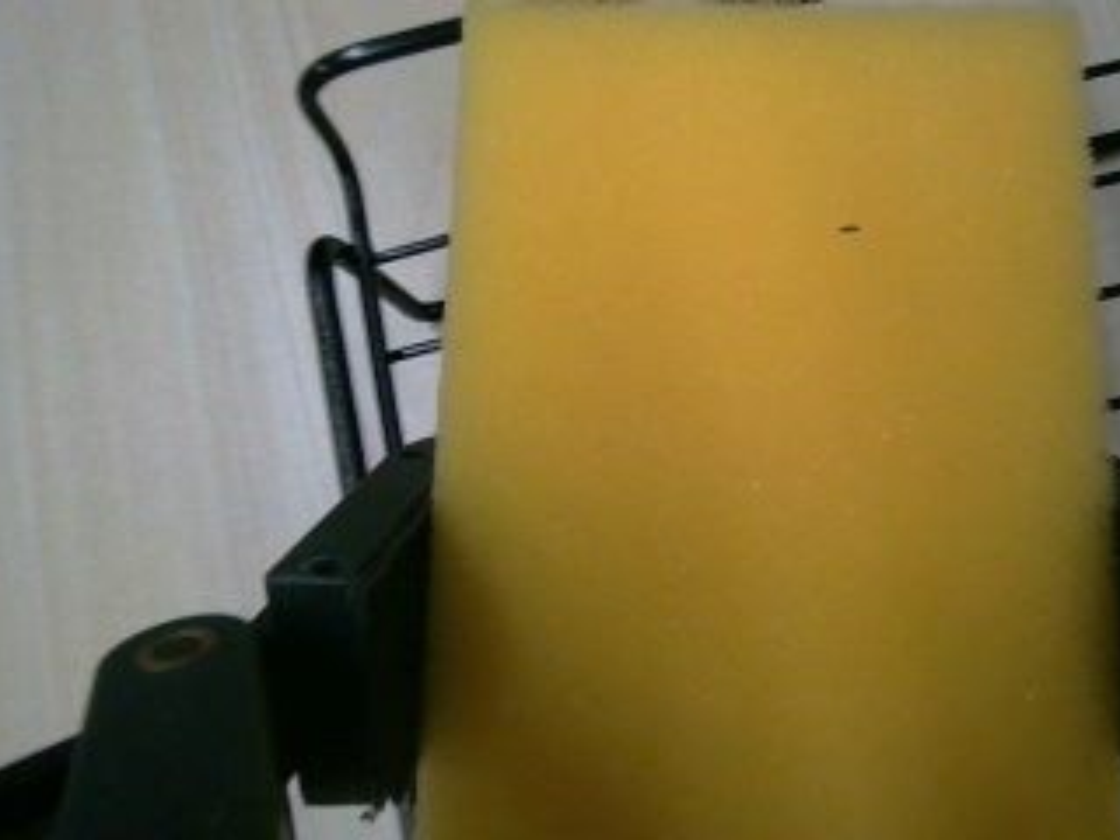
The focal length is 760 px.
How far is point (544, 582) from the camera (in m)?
0.073
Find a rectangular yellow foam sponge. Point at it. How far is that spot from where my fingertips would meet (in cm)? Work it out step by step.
Where the fingertips would meet: at (730, 478), depth ≈ 11.2 cm
Rectangular yellow foam sponge: at (771, 596), depth ≈ 7.3 cm
Forward = object depth - fingertip depth = 7.3 - 11.2 = -3.9 cm
Right of the fingertips ≈ 0.1 cm
Down from the fingertips ≈ 0.8 cm
Distance = sqrt(forward^2 + right^2 + down^2) = sqrt((-3.9)^2 + 0.1^2 + 0.8^2) = 4.0 cm
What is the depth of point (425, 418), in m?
0.158
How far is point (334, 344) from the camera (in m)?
0.116
